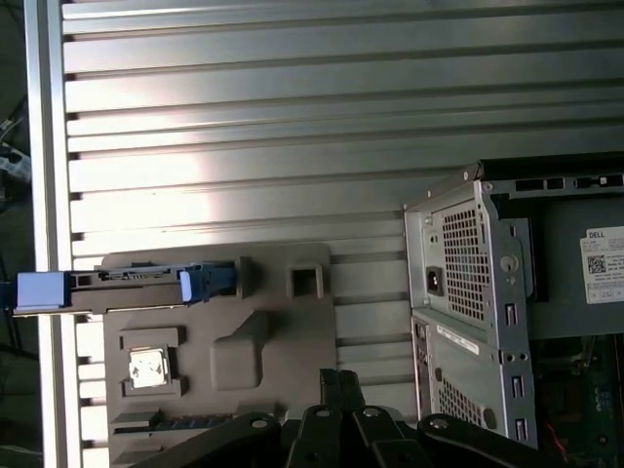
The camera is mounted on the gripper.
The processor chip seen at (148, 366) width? About 3.5 centimetres
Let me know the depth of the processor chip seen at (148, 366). About 35.1 centimetres
